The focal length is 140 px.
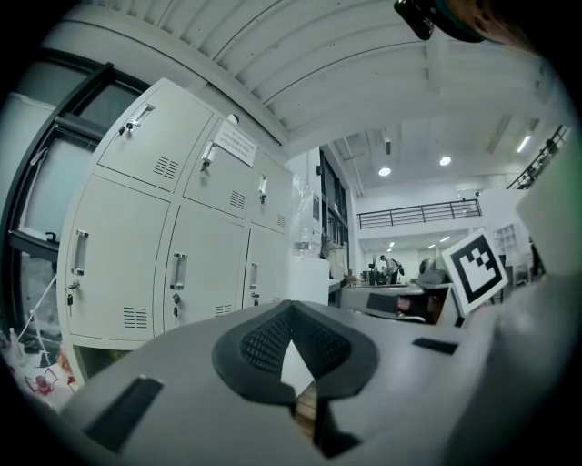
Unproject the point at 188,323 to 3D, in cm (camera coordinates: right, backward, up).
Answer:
(-31.9, -33.0, -28.6)

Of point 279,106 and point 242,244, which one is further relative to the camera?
point 279,106

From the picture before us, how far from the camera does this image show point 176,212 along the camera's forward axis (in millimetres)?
352

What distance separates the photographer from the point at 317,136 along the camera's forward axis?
136.5 cm

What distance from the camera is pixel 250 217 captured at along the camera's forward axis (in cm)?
59.6

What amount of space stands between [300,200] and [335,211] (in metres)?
3.204

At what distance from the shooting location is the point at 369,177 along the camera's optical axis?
220.19 inches

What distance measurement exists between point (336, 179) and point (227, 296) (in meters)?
5.688

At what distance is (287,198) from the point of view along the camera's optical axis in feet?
2.782

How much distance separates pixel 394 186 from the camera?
540.5 cm

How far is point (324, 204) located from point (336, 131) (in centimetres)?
218.4

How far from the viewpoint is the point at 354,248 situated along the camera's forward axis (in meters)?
5.141

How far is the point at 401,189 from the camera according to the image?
5.179 meters

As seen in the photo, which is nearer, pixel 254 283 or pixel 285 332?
pixel 285 332

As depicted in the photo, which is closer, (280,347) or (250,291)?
(280,347)

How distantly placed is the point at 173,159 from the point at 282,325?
0.545 meters

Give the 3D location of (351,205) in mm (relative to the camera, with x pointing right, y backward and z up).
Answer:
(2651, -5553, 1205)
